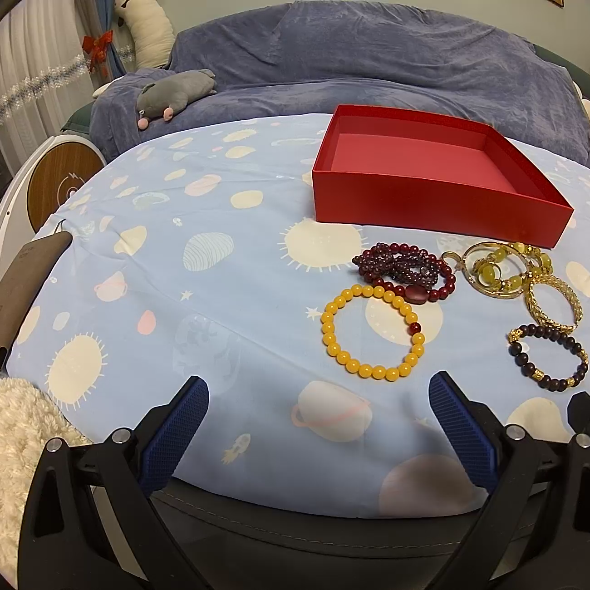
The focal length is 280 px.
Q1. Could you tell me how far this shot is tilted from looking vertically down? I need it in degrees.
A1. 40 degrees

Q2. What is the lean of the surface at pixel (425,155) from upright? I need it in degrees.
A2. 89 degrees

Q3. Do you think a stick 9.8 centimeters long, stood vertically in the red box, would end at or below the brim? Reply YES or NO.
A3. NO

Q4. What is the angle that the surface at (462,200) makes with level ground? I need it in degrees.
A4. 88 degrees

